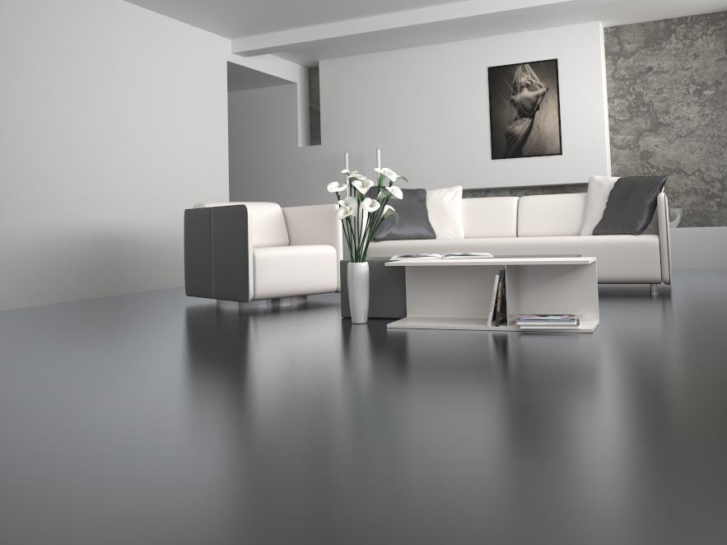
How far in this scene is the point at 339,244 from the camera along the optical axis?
16.4 ft

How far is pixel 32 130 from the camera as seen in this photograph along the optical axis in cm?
528

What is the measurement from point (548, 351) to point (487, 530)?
1.64 metres

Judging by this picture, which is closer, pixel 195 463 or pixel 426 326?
pixel 195 463

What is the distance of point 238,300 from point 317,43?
348 cm

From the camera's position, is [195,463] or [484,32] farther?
[484,32]

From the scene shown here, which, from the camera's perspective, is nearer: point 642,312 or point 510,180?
point 642,312

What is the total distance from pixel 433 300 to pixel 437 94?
4586mm

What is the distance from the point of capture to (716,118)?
6886 millimetres

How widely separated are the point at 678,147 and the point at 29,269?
19.5ft

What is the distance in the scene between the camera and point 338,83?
329 inches

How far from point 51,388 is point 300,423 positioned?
40.2 inches

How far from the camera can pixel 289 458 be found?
1.64 meters

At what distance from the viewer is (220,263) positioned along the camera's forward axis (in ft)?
15.7

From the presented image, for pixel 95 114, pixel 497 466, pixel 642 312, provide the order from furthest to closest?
pixel 95 114, pixel 642 312, pixel 497 466

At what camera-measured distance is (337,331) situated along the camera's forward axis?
139 inches

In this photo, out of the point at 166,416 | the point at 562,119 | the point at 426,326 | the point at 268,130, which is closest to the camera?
the point at 166,416

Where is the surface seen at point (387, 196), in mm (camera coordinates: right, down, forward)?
(118, -376, 3562)

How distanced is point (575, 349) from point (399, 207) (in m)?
3.09

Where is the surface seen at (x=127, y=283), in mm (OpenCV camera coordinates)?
(-1979, 84, 6195)

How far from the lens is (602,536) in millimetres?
1187

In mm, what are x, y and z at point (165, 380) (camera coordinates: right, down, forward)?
(-664, 357, 2519)

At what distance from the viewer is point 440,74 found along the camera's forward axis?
780 centimetres
